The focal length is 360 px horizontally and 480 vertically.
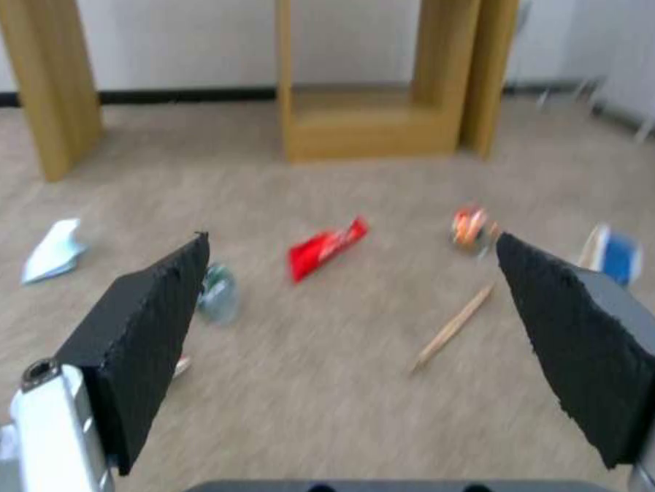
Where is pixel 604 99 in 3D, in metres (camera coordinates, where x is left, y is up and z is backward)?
(-1.238, 0.489, -1.549)

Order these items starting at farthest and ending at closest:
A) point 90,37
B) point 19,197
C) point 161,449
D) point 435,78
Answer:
point 90,37 → point 435,78 → point 19,197 → point 161,449

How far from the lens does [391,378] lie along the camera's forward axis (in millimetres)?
541

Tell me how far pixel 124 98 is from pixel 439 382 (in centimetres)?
154.0

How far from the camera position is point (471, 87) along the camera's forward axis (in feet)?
3.90

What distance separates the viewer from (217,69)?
1530mm

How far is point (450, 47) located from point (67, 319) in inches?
45.89

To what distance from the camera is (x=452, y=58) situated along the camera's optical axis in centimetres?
113.3

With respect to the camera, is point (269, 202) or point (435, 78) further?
point (435, 78)

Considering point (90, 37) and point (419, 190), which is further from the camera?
point (90, 37)

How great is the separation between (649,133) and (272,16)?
1577mm

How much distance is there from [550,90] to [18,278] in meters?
2.24

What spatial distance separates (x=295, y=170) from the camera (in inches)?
42.16

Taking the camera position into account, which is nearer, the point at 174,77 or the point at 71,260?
the point at 71,260

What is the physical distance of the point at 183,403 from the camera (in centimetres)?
49.8

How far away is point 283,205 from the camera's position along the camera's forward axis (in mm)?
915

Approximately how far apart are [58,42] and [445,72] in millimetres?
1195

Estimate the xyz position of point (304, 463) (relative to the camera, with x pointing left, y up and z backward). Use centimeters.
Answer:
(3.0, -20.9, -44.3)

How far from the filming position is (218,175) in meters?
1.03

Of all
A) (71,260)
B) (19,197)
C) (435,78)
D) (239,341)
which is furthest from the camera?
(435,78)

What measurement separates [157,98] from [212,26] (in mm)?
332

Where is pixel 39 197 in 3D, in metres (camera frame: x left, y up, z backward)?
(0.753, 0.094, -0.905)

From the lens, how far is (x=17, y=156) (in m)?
1.08
